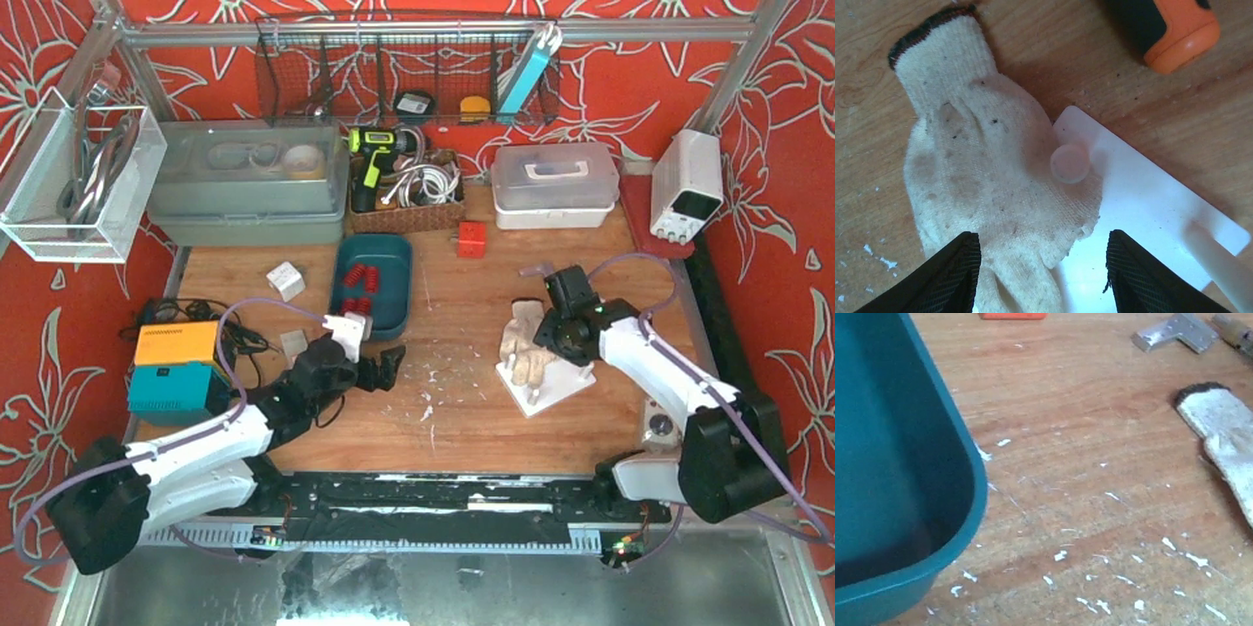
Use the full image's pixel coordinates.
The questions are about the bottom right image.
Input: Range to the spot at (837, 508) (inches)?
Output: Around 8.7 in.
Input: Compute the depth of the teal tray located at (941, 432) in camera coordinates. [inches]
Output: Its depth is about 8.1 in.
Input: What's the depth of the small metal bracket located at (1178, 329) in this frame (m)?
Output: The depth is 0.451 m.
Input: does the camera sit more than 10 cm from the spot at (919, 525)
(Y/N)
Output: Y
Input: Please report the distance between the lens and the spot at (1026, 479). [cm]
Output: Roughly 27.9 cm.
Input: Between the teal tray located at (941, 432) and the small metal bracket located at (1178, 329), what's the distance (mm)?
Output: It comes to 321 mm.
